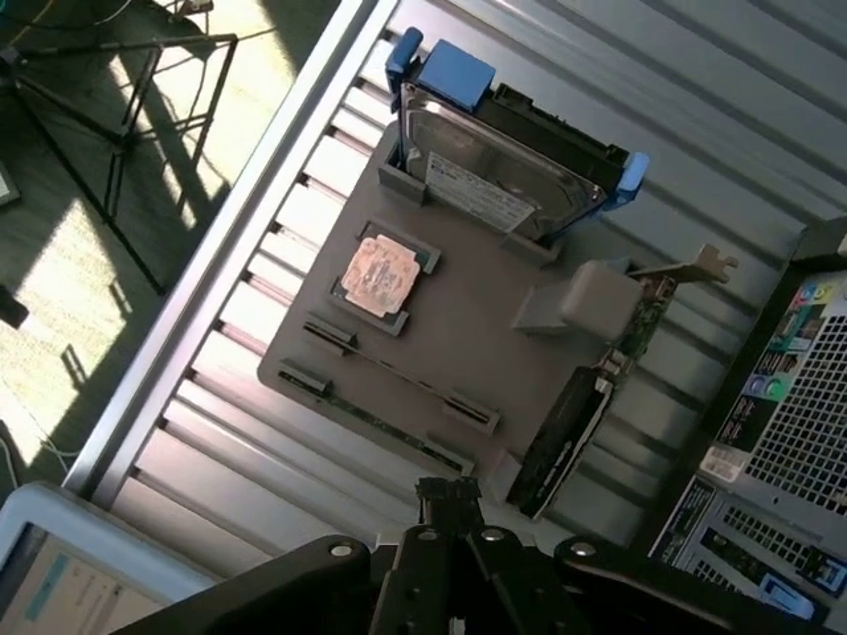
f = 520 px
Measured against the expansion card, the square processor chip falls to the left in the image.
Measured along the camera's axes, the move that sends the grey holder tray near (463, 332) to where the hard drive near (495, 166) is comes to 0.2 in to the right, 3.1 in up and 4.8 in back.
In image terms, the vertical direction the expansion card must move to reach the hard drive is up.
